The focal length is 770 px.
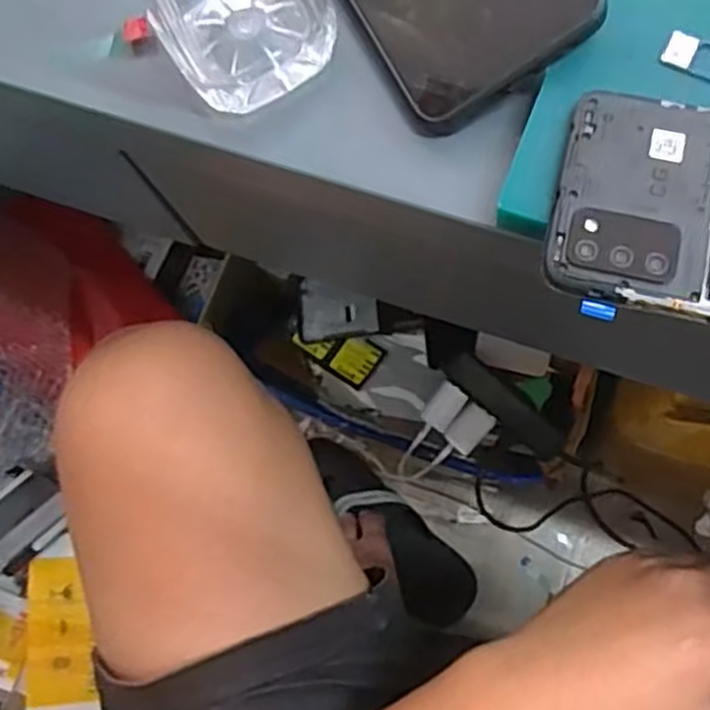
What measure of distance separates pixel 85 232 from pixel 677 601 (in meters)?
0.73

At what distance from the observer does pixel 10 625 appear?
3.182 feet

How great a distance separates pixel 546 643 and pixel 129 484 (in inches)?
8.76

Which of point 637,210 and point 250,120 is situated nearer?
point 637,210

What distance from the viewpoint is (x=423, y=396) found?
745 mm

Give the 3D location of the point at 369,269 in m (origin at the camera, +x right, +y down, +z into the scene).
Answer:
(0.021, -0.108, 0.961)

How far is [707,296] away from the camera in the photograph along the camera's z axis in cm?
22.7

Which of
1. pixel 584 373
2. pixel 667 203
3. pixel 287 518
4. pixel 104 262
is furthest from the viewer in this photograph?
pixel 104 262

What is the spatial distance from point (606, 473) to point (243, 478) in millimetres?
615

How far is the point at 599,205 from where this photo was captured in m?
0.24

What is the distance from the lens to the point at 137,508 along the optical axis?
0.41m

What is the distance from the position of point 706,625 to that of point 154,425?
28.7cm

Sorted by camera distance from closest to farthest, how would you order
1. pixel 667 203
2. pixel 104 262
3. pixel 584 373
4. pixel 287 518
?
1. pixel 667 203
2. pixel 287 518
3. pixel 584 373
4. pixel 104 262

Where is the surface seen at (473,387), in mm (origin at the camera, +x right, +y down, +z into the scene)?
(112, 29, 706)

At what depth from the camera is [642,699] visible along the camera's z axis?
1.140ft

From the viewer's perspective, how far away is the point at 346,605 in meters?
0.46

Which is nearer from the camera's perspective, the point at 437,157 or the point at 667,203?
the point at 667,203

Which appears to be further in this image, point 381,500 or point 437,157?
point 381,500

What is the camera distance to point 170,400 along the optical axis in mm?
424

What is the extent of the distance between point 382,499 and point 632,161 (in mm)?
729

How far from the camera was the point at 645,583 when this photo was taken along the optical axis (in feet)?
1.23

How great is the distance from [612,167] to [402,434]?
53.4cm

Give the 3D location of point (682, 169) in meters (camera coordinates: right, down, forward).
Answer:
(0.106, -0.060, 0.237)
